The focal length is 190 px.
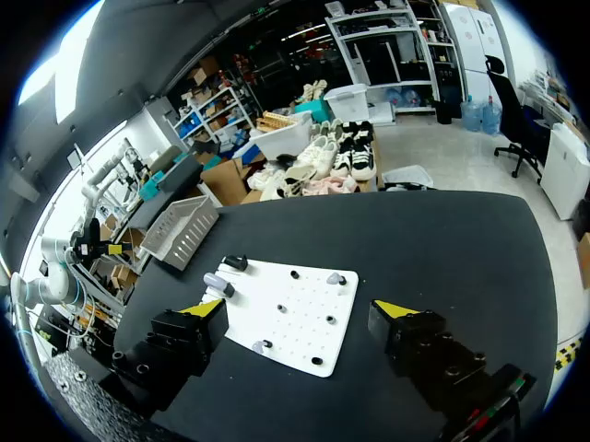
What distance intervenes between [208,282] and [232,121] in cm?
383.7

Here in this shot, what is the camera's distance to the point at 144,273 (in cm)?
59.8

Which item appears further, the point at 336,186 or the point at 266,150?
the point at 266,150

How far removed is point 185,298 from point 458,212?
2.018 ft

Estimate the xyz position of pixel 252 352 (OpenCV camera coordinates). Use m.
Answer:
(-0.074, 0.191, 0.257)

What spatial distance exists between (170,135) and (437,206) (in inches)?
220.62

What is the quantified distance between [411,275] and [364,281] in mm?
72

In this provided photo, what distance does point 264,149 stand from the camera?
1.27 meters

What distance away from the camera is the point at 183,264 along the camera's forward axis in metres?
0.48

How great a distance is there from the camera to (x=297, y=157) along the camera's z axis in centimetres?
96.0

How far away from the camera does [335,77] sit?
253.2 cm

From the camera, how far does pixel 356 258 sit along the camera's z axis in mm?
302

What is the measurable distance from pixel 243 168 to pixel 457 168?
7.112ft

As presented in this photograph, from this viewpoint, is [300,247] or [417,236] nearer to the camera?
[417,236]

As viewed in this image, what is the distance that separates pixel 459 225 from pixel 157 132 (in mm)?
5645

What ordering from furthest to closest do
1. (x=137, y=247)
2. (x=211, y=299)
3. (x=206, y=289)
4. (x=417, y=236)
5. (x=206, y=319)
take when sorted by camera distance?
(x=137, y=247)
(x=206, y=289)
(x=211, y=299)
(x=417, y=236)
(x=206, y=319)

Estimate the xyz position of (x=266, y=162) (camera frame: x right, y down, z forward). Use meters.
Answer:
(-0.357, -0.763, 2.040)

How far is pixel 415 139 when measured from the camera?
1782mm

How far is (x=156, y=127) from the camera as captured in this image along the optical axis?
11.204ft

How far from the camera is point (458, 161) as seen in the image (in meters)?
1.31

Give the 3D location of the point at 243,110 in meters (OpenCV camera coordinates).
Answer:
(-1.002, -2.188, 2.942)

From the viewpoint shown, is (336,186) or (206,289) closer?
(206,289)

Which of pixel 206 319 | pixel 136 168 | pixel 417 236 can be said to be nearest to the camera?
pixel 206 319
